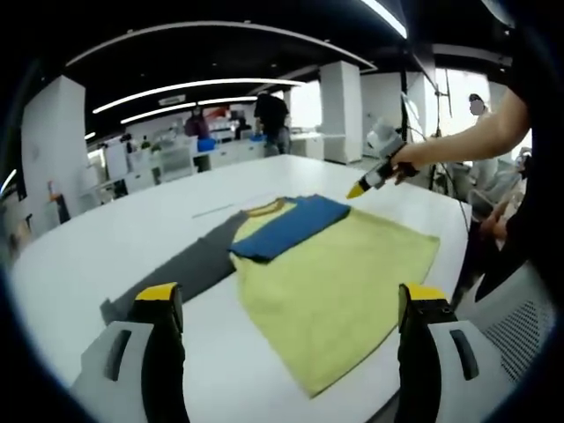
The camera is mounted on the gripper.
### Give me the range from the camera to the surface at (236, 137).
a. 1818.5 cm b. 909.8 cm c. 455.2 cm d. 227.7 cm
c. 455.2 cm

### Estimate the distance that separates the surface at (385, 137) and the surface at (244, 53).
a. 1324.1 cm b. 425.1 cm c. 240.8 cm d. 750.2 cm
b. 425.1 cm

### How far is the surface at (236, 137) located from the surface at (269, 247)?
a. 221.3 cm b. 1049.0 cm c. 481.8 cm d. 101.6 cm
c. 481.8 cm

